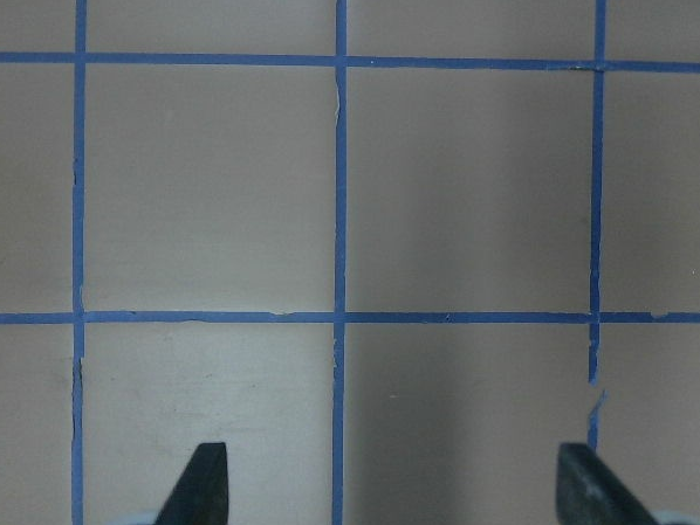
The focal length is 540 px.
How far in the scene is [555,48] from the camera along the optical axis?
510mm

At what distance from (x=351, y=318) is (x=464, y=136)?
0.20 metres

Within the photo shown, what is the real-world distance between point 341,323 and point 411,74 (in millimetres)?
241

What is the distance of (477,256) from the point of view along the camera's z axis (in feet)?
1.67

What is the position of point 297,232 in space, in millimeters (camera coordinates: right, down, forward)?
(-48, -28, 504)

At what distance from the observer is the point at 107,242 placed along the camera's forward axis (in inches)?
19.57

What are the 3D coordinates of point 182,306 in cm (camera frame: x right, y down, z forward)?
(-15.5, 4.1, 50.0)

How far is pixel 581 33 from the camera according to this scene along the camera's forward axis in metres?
0.51

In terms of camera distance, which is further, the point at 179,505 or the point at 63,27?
the point at 63,27

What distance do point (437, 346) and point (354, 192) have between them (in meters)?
0.16

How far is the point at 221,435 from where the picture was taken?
503 millimetres

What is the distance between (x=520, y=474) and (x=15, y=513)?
47.0 cm

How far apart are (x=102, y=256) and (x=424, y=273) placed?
29.7 centimetres

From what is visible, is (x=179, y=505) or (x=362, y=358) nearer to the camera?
(x=179, y=505)

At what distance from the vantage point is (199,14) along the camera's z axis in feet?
1.63

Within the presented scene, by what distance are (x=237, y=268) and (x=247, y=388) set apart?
0.11 meters

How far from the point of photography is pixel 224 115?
500mm

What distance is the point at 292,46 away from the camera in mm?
501

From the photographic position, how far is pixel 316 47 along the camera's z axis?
0.50 meters

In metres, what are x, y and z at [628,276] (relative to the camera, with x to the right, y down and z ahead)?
(0.263, 0.013, 0.515)
